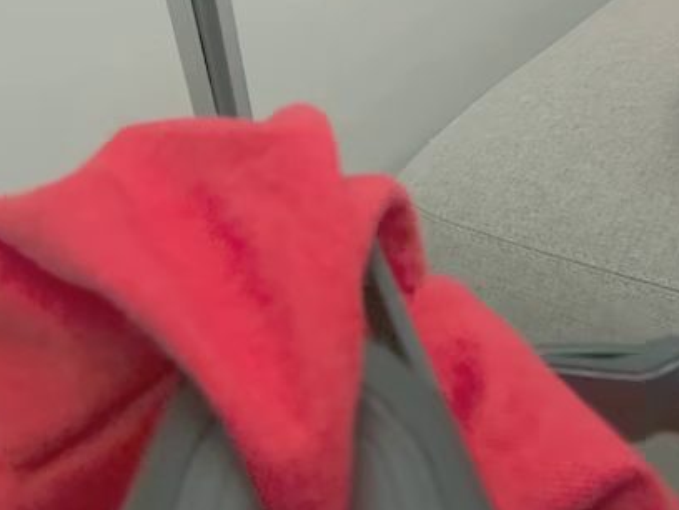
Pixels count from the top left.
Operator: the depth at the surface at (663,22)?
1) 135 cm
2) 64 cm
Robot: 2) 64 cm
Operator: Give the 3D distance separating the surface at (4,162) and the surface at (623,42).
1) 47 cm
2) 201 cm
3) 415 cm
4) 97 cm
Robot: 1) 47 cm
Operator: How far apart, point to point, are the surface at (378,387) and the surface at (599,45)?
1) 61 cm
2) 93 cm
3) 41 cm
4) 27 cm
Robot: 1) 61 cm
